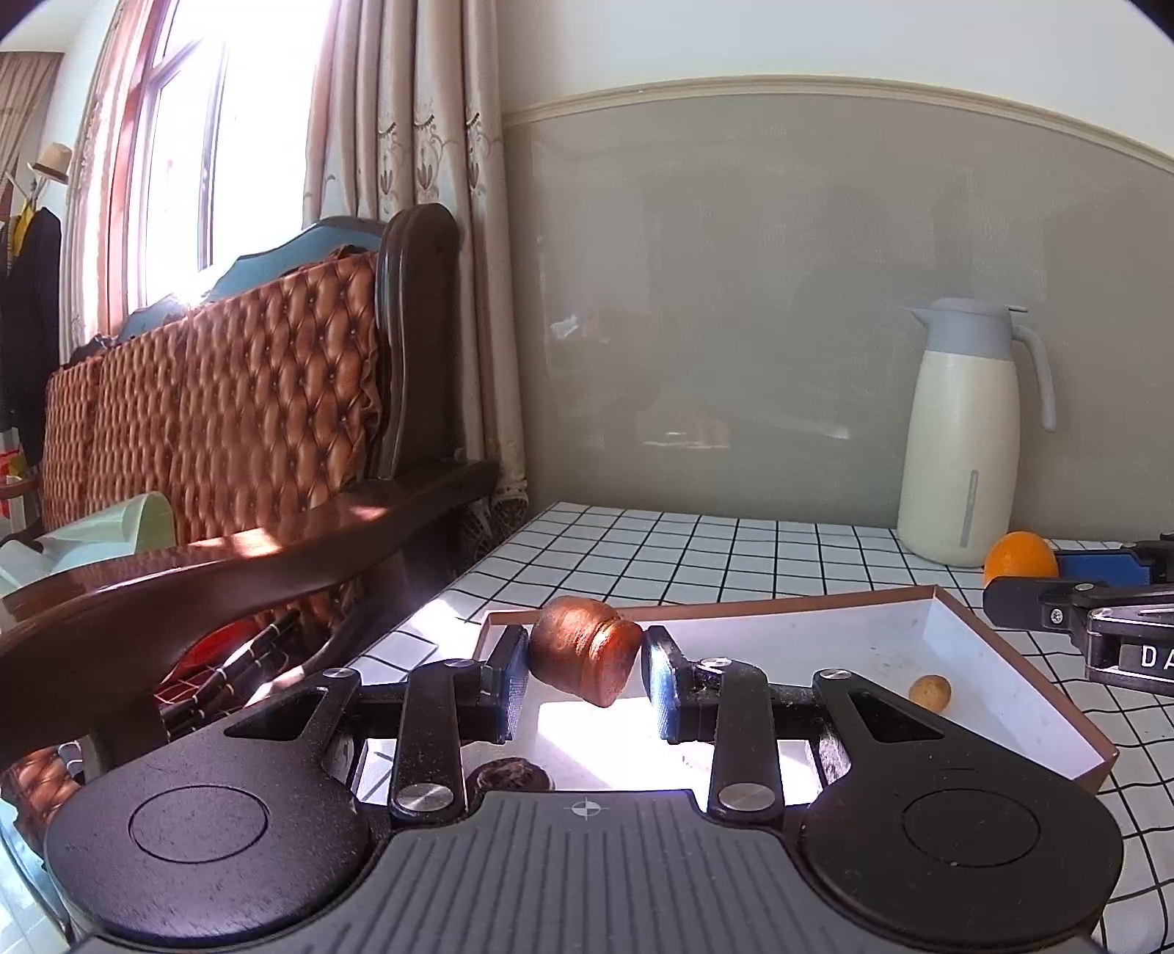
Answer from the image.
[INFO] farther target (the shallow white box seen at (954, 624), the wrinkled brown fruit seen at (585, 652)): The shallow white box.
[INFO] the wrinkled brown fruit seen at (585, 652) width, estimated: 1.1 inches.
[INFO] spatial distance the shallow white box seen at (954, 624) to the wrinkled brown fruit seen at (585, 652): 12.5 inches.
